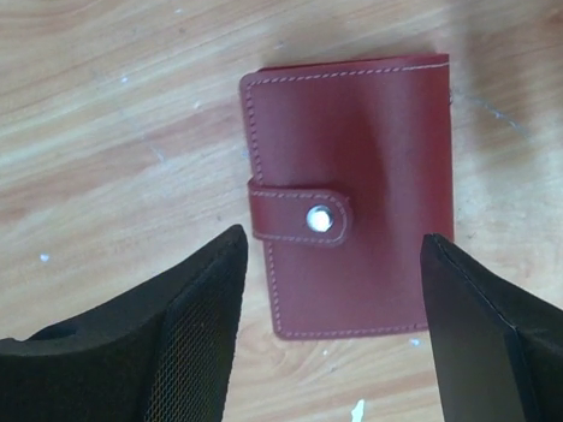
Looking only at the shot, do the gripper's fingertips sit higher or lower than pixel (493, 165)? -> lower
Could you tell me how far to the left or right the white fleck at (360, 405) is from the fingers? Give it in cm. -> right 1.2 centimeters
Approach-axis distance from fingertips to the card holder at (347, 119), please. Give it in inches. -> 2.0 inches
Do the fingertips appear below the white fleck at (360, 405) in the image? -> no
